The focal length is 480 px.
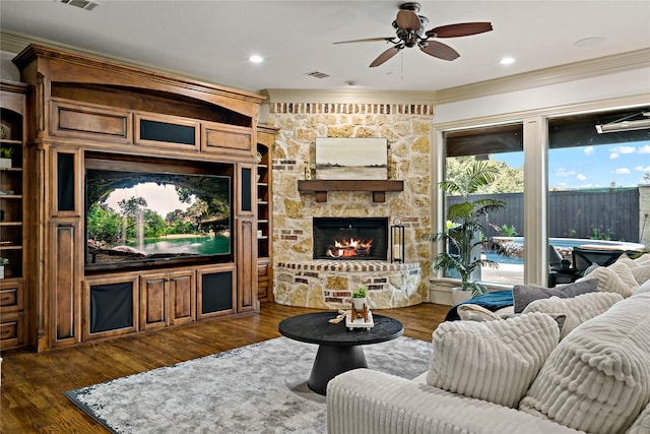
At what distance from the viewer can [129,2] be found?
3.66 metres

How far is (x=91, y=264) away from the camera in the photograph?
4.50 metres

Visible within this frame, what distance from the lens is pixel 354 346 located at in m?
3.07

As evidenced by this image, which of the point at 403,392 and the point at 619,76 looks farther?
the point at 619,76

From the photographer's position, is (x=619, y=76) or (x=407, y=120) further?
(x=407, y=120)

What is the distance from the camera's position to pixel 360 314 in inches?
129

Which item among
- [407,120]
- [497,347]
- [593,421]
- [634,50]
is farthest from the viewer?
[407,120]

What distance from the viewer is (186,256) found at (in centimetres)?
526

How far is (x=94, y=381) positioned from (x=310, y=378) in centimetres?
153

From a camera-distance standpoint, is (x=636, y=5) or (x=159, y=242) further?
(x=159, y=242)

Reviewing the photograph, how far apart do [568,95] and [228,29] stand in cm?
369

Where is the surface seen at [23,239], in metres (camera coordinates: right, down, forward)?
(-2.66, 0.20, 4.23)

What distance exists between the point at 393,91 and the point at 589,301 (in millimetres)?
4896

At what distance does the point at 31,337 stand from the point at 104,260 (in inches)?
34.5

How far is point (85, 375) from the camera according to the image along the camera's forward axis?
3.51m

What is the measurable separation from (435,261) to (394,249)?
0.54 m

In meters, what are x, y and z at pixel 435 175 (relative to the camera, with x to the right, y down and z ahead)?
(1.47, -0.56, 6.40)

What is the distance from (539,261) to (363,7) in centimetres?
350

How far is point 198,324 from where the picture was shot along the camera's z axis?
16.7 feet

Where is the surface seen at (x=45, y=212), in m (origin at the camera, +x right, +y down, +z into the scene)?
(-2.41, -0.03, 4.13)

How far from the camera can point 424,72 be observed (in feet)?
18.0

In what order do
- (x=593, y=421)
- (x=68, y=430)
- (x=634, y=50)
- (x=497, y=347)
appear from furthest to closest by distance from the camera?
(x=634, y=50) > (x=68, y=430) > (x=497, y=347) > (x=593, y=421)

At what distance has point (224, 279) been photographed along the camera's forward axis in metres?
5.42
